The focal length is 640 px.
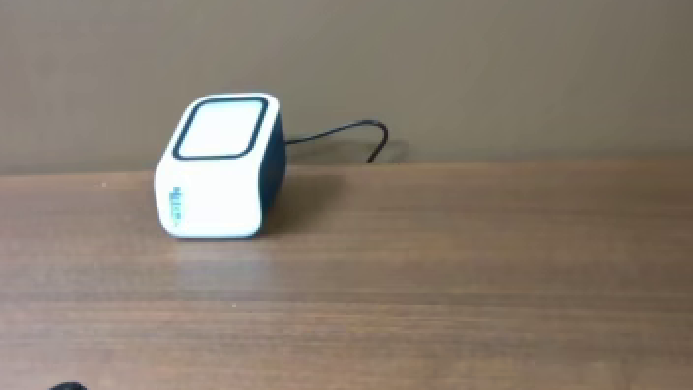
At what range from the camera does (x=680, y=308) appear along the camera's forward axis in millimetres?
383

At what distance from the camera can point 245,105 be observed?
575mm

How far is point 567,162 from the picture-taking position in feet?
1.927

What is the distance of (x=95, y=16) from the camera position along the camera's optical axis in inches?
25.14

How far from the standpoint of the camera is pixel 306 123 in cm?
64.6

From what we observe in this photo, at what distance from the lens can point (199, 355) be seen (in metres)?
0.408

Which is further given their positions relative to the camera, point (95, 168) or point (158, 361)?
point (95, 168)

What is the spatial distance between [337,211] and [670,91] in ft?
1.052

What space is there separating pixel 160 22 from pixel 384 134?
9.50 inches

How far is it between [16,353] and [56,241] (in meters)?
0.155

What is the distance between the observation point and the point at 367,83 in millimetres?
613

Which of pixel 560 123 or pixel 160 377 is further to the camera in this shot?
pixel 560 123

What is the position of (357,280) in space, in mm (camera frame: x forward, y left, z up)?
(458, -9, -61)

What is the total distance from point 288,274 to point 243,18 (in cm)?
26.5

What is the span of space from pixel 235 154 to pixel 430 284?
0.196 m

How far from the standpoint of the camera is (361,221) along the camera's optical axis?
536mm

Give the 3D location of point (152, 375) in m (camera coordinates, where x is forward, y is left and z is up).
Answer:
(0.397, 0.115, -0.108)

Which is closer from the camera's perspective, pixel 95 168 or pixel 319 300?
pixel 319 300

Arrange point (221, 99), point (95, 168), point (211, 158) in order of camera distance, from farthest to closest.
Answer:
1. point (95, 168)
2. point (221, 99)
3. point (211, 158)

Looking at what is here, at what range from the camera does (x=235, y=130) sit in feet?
1.809

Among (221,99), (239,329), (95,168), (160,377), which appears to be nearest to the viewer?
(160,377)

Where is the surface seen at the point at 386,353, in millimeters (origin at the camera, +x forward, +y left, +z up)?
(385, -25, -95)

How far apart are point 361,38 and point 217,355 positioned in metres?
0.323
